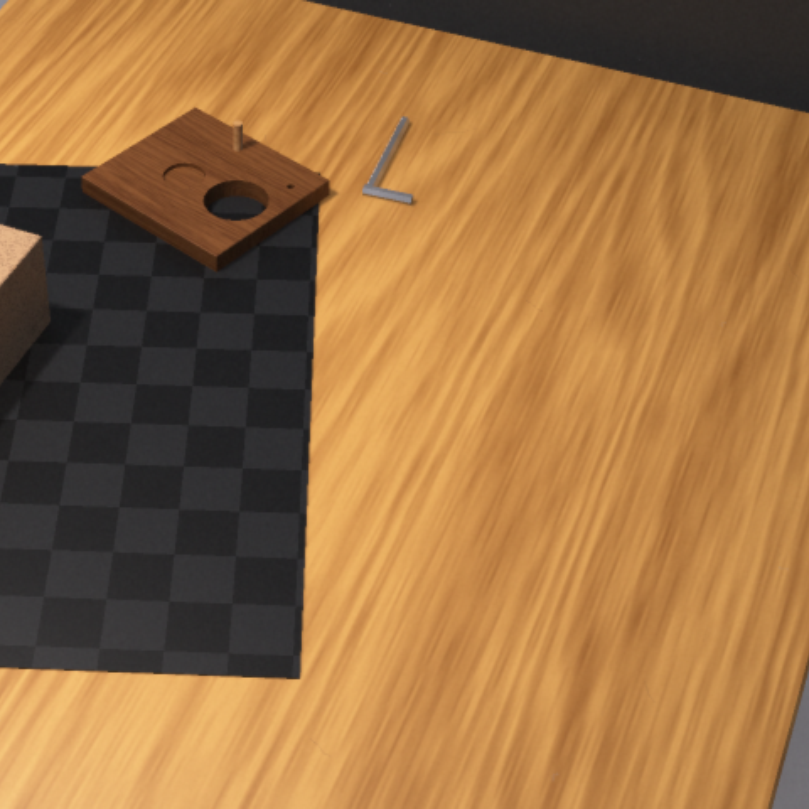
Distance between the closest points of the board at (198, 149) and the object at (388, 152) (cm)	2.2
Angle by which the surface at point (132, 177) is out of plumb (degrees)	90
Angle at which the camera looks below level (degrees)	44
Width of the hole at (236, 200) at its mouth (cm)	4.3
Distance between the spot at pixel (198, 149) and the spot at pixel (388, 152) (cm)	12.8
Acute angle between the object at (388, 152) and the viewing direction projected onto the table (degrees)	14
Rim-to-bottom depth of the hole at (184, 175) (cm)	0.3
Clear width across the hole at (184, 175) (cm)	2.8
